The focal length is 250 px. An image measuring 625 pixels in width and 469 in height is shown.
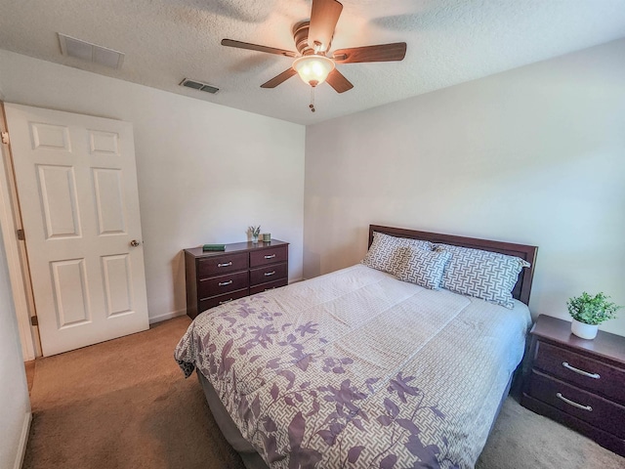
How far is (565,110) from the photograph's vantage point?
6.14 ft

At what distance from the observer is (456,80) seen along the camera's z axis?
7.50 ft

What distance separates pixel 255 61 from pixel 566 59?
2304 millimetres

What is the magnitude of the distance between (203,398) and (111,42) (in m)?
2.63

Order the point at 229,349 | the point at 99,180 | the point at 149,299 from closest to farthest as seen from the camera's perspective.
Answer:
1. the point at 229,349
2. the point at 99,180
3. the point at 149,299

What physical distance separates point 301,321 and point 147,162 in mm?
2340

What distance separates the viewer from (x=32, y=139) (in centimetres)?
200

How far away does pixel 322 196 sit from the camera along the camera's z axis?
149 inches

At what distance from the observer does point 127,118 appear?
2500 millimetres

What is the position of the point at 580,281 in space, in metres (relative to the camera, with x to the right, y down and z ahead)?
(1.99, 0.35, 1.89)

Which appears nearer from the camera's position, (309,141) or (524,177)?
(524,177)

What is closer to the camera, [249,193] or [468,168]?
[468,168]

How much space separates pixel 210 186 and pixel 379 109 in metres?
2.20

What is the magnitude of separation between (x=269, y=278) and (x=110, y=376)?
1.76 m

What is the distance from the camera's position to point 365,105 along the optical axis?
2918mm

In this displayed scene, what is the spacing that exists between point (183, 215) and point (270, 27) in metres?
2.12

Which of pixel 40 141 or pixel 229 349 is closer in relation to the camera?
pixel 229 349

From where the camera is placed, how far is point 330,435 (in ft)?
2.93

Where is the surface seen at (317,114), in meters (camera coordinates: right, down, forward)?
(0.07, -1.56, 3.32)

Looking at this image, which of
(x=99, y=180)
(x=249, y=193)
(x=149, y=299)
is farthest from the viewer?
(x=249, y=193)

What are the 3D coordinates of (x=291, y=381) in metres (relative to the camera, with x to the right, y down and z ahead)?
(-0.09, 0.64, 1.11)

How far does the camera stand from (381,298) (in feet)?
6.59

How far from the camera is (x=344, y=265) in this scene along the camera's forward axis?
141 inches
